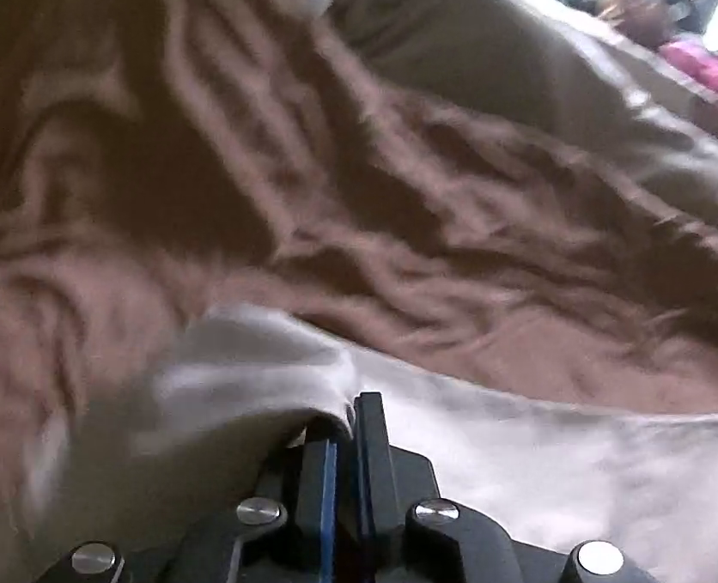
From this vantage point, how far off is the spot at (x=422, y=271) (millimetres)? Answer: ~468 millimetres
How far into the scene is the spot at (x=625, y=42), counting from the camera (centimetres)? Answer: ~125.7 centimetres
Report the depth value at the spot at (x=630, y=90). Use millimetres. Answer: ~832 millimetres
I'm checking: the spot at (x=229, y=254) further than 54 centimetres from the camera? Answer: no
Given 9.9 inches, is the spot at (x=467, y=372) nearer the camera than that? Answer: no
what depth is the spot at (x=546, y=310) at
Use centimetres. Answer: ~49.7 centimetres
